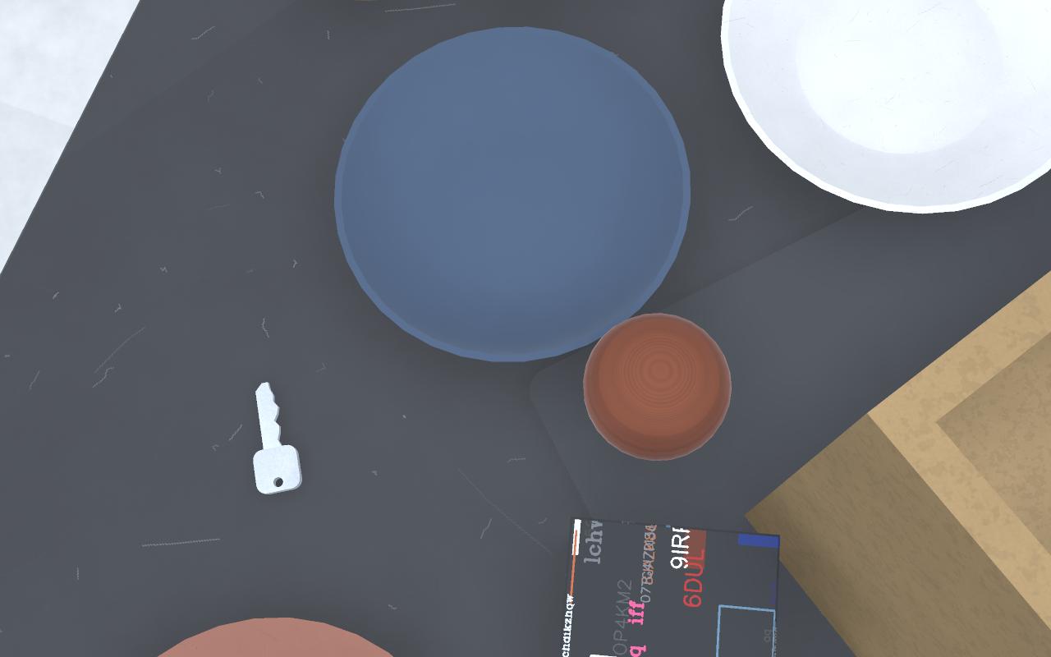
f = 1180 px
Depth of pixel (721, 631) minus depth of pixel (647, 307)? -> -114 millimeters, approximately.
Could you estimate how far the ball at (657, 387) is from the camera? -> Depth: 426 millimeters.
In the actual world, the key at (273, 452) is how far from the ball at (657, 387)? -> roughly 164 millimeters
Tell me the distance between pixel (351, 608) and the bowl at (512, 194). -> The distance is about 184 millimeters.
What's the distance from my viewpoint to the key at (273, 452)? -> I'd say 484 millimeters.
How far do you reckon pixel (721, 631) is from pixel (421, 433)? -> About 159 millimeters.
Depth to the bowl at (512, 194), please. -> The camera is 506 millimeters from the bowl at (512, 194).
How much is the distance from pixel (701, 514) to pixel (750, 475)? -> Somewhere around 25 millimeters.
